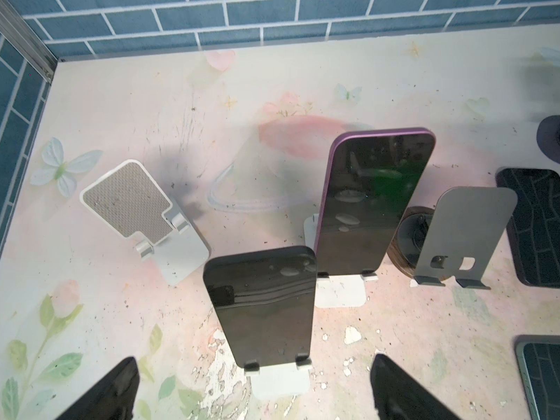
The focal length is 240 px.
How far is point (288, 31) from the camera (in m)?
0.43
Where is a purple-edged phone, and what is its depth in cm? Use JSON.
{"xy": [377, 162], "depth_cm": 16.9}
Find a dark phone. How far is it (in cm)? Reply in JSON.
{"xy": [260, 286], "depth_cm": 15.1}
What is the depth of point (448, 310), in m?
0.28
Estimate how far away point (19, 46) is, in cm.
43.2
